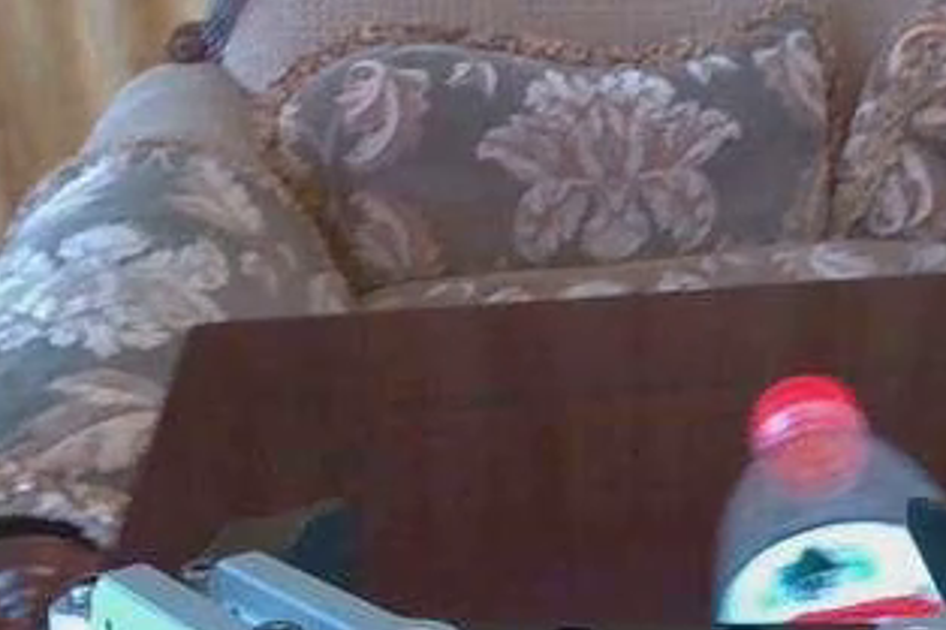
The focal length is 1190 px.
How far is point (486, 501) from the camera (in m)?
0.387
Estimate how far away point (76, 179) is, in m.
1.239
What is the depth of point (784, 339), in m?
0.472
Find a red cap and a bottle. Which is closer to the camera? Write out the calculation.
Red cap: pixel (802, 405), depth ≈ 34.7 cm
Bottle: pixel (817, 547), depth ≈ 27.7 cm
Comparison: 27.7 < 34.7
Answer: bottle
